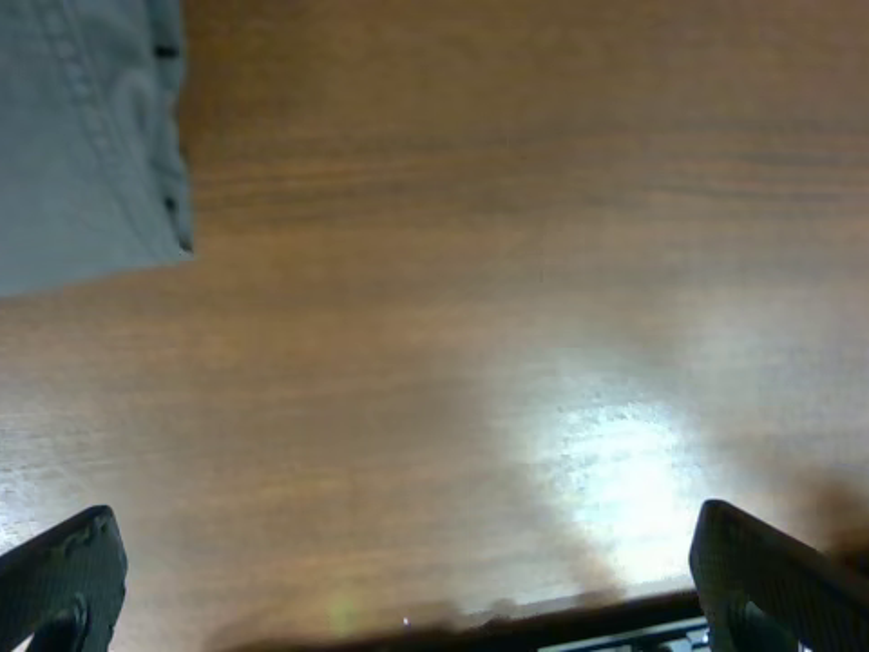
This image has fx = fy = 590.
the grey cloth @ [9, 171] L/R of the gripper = Left.
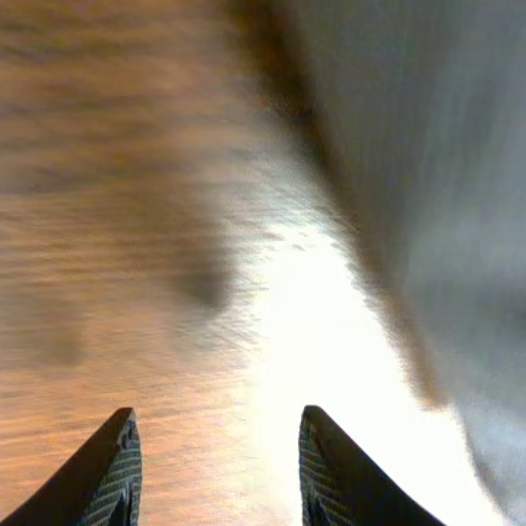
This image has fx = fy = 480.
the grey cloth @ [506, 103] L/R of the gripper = Right.
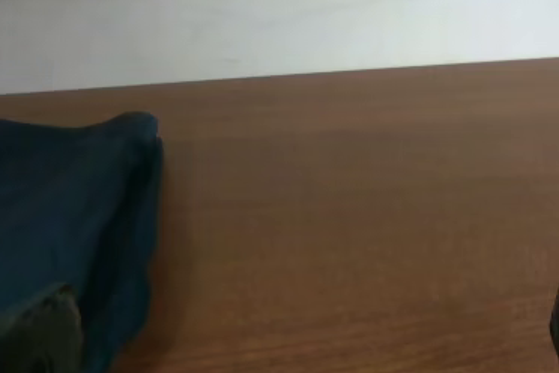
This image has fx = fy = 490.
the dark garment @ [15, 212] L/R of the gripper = Left.
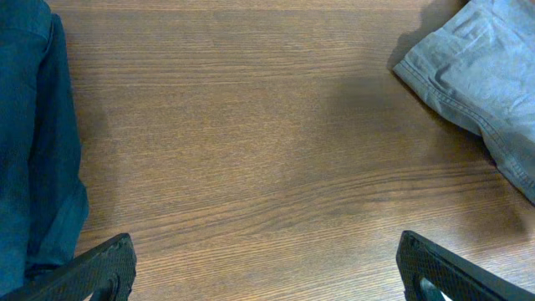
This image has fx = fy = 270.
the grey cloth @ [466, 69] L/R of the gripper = Right.
